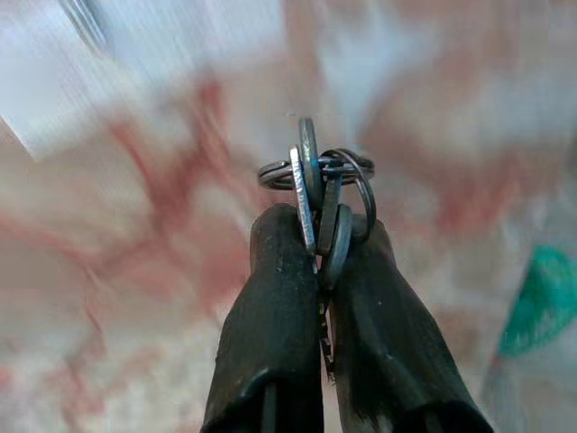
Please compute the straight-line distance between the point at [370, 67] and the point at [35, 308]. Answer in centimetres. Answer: 18.2cm
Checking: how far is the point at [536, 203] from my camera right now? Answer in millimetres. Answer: 172mm
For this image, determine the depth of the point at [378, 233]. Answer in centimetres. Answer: 8.6cm
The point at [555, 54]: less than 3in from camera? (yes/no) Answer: No
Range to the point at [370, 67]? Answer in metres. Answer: 0.119m
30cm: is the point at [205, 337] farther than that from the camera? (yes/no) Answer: No
